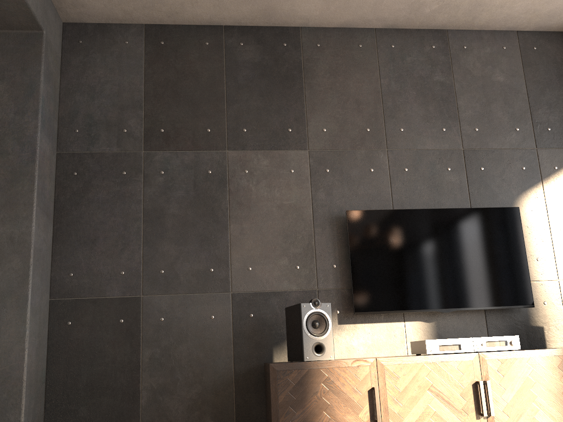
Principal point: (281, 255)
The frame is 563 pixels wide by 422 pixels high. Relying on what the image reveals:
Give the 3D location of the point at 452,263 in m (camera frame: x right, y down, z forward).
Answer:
(1.18, 0.06, 3.35)

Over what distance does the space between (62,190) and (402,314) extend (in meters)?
2.46

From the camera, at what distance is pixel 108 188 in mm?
3321

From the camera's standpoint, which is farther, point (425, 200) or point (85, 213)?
point (425, 200)

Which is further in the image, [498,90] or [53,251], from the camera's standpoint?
[498,90]

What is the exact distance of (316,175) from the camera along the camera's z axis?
11.4ft

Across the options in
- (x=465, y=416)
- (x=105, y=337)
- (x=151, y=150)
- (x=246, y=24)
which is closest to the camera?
(x=465, y=416)

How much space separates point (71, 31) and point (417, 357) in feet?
10.8

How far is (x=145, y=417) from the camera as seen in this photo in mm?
3038

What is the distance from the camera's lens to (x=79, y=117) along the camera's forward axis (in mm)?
3407

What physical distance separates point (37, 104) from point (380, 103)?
237 cm

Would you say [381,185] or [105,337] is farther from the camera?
[381,185]

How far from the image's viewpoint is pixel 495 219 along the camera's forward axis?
3.45m

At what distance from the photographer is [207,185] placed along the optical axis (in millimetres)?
3389

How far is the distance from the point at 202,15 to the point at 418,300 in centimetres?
256

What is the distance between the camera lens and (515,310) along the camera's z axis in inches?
134

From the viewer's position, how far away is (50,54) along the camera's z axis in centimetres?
328

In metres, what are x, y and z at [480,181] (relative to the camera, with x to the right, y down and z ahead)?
(1.47, -0.55, 3.59)

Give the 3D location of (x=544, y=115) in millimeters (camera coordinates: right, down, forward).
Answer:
(2033, -1088, 3759)

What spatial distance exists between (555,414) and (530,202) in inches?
61.8

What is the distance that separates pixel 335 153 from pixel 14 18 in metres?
2.26

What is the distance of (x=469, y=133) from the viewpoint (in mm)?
3663

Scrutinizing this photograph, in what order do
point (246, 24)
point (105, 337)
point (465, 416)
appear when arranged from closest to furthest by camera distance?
point (465, 416), point (105, 337), point (246, 24)
